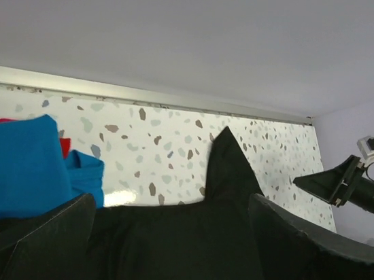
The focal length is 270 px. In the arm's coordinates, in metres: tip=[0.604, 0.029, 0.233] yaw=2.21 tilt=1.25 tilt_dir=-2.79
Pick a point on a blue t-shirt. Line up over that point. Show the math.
Blue t-shirt: pixel (11, 166)
Where the gripper would land: (54, 217)
Error right in the picture ≈ -0.062 m
Error up in the picture ≈ 0.032 m
Picture right, in the arm's axes = (cos(yaw), sin(yaw)) = (cos(2.21), sin(2.21)) = (-0.597, 0.803)
Picture up, in the arm's axes = (-sin(yaw), cos(yaw)) = (-0.803, -0.597)
Move = error right * picture right + error up * picture up = -0.062 * (-0.597, 0.803) + 0.032 * (-0.803, -0.597) = (0.011, -0.069) m
Goal = tip + move = (0.604, 0.029) + (0.011, -0.069) = (0.615, -0.040) m
Length of the move = sqrt(0.011^2 + (-0.069)^2) = 0.070 m
Lined up to begin with (within 0.02 m)? 0.070 >= 0.02, so no
